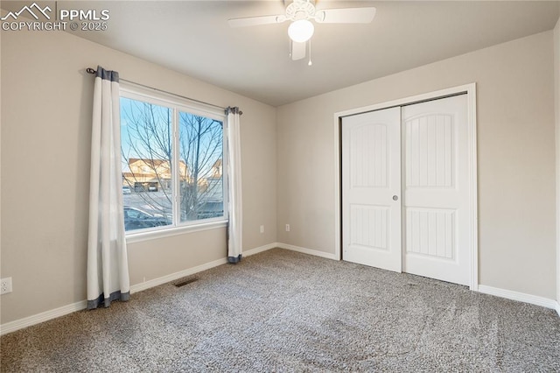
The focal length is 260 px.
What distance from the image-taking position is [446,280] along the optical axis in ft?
9.36

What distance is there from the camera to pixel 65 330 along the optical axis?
1.96 meters

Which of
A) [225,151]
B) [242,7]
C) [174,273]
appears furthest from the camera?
[225,151]

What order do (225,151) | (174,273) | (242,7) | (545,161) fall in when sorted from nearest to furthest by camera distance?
(242,7), (545,161), (174,273), (225,151)

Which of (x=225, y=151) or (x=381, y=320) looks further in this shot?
(x=225, y=151)

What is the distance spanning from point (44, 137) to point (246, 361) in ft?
7.64

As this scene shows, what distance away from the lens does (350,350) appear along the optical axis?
1.71 metres

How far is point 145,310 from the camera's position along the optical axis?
227cm

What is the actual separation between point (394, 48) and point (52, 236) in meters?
3.52

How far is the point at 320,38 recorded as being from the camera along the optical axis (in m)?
2.33

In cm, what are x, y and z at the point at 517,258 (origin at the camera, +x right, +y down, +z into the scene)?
(223, 68, 241)

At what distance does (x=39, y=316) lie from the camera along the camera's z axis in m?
2.07

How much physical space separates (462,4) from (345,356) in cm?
264

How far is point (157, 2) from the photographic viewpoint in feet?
6.10

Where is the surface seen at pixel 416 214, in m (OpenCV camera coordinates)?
(1.64, 0.33, 3.07)

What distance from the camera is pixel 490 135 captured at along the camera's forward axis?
8.24 ft

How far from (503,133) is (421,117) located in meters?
0.79

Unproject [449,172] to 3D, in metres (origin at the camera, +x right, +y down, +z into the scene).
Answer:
(1.86, -0.16, 2.81)

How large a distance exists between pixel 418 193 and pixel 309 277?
1.64 metres

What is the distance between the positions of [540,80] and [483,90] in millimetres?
398

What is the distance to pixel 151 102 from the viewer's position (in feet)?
9.44

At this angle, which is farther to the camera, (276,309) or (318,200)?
(318,200)
